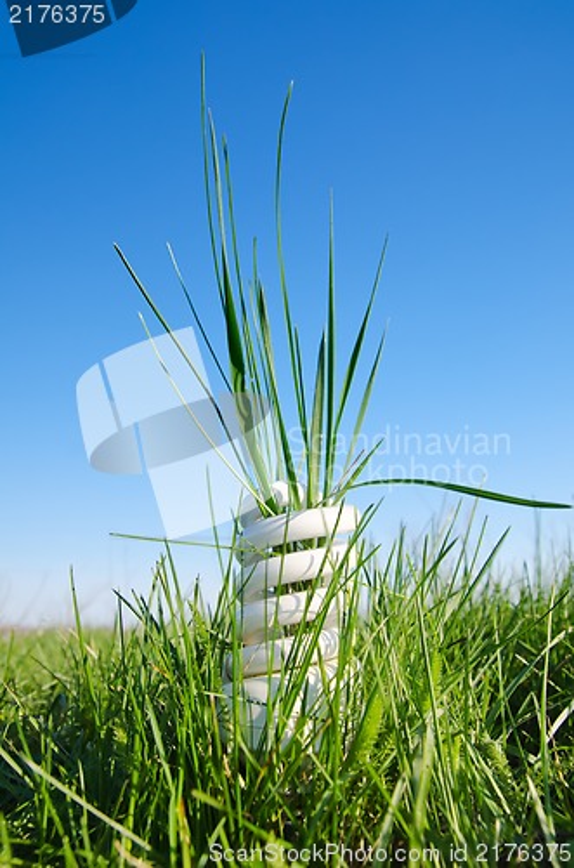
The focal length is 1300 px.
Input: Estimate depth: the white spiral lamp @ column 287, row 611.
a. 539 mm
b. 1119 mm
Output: a
